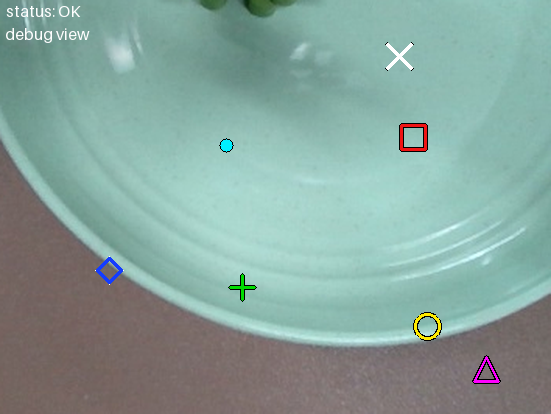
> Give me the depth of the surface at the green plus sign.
~157 mm.
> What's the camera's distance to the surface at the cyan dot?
~171 mm.
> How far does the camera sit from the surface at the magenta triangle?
~182 mm.
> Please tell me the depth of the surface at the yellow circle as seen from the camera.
~153 mm.
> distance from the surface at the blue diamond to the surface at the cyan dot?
~49 mm.
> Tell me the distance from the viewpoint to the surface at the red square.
~177 mm.
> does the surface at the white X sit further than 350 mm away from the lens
No.
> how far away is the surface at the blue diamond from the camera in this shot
~170 mm.
